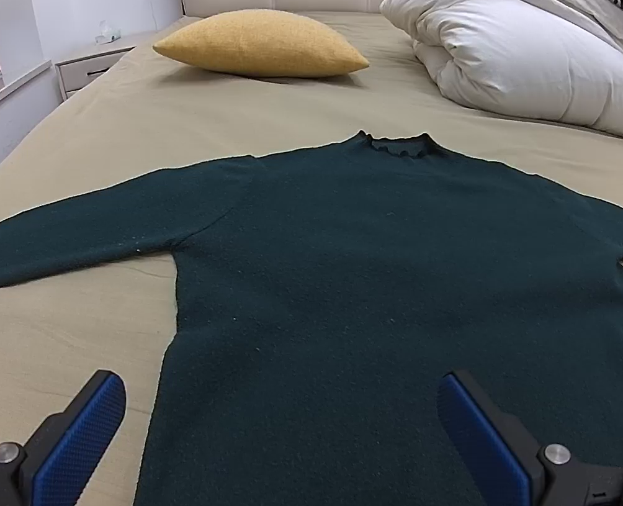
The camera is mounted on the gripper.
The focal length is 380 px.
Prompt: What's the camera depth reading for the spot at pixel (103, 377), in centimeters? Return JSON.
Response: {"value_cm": 9.8}

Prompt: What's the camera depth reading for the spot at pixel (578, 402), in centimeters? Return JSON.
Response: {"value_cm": 21.3}

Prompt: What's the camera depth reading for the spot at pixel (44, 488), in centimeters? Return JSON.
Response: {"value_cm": 5.5}

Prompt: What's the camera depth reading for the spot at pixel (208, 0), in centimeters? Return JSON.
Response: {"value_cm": 156.3}

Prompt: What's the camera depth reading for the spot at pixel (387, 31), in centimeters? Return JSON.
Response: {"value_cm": 121.7}

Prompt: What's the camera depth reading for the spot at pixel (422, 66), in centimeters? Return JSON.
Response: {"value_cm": 86.4}

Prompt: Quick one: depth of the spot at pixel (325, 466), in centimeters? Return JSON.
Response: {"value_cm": 18.2}

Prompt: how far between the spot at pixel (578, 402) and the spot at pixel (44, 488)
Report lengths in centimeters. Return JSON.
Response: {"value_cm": 30.3}

